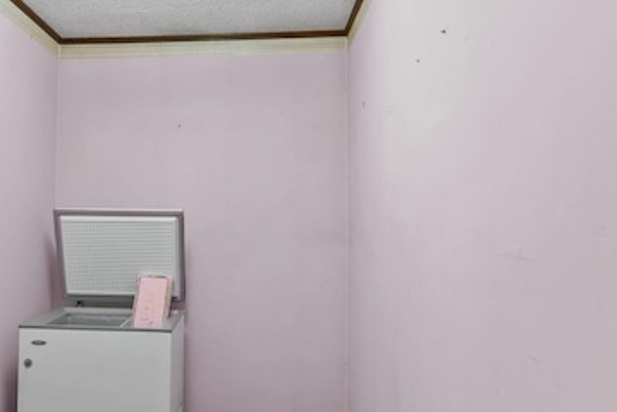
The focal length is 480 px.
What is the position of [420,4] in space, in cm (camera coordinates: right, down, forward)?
(34, -65, 165)

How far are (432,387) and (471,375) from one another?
292mm

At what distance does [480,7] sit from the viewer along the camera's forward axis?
1209 mm

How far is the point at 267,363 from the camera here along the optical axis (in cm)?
291

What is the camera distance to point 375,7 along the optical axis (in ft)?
7.54

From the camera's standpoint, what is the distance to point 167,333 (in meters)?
2.19

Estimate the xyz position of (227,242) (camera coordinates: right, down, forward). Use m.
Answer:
(-0.51, 0.23, 2.92)

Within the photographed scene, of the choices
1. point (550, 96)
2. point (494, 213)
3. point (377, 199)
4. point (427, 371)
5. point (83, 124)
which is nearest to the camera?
point (550, 96)

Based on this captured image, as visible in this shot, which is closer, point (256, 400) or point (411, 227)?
point (411, 227)

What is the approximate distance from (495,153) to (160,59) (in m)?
2.35

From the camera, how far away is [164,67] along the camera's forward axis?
291 centimetres

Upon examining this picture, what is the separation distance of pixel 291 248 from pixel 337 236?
0.94 feet

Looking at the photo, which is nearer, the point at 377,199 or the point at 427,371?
the point at 427,371

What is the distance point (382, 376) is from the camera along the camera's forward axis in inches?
83.0

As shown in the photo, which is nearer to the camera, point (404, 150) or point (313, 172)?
point (404, 150)

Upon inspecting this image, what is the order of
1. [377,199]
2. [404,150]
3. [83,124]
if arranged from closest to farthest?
[404,150] < [377,199] < [83,124]

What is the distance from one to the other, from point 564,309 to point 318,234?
2.09m

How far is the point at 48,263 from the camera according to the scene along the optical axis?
2674mm

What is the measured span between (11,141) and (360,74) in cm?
187

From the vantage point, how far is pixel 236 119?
2946 mm

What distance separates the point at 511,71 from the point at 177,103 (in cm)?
223

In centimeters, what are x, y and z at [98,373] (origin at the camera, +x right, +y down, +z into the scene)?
(-99, 79, 212)

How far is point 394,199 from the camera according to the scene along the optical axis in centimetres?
196
